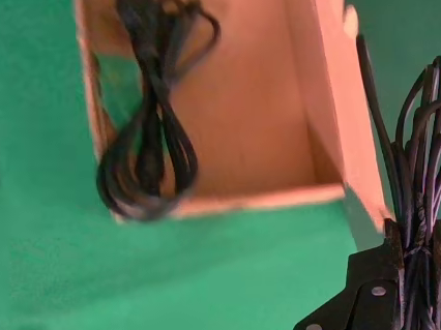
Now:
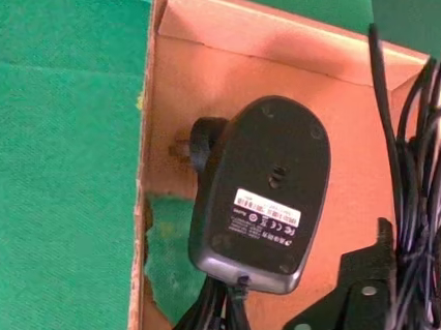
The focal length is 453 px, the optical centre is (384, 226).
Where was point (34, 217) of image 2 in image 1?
[14, 70]
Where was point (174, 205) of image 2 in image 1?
[115, 61]
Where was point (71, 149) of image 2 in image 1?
[32, 24]
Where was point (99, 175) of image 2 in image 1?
[56, 42]
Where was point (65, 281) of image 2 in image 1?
[44, 114]
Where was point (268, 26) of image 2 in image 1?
out of view
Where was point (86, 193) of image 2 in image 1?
[48, 55]
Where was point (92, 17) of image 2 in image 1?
out of view
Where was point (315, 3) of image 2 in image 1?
out of view
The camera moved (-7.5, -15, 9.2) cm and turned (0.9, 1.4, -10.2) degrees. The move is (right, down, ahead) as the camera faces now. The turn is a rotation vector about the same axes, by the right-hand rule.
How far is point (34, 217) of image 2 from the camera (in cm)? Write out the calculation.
In image 1: (14, 70)
Lens distortion: too large to triangulate
Depth by eye: about 22.8 cm
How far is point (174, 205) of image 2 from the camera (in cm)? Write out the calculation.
In image 1: (115, 61)
Lens distortion: small
Corrected for the turn = (115, 61) rotated by (-0.9, -1.4, 10.2) degrees = (135, 20)
Disparity in y = 20 - 205 = -185 px
Pixels from centre = 20 - 226 = -206 px
Depth = (focal length * move down - pixels from centre * move ahead) / disparity = (453 * (-15) - (-206) * 9.2) / (-185) = (-6795 - (-1895.2)) / (-185) = -4899.8 / (-185) = 26.5 cm
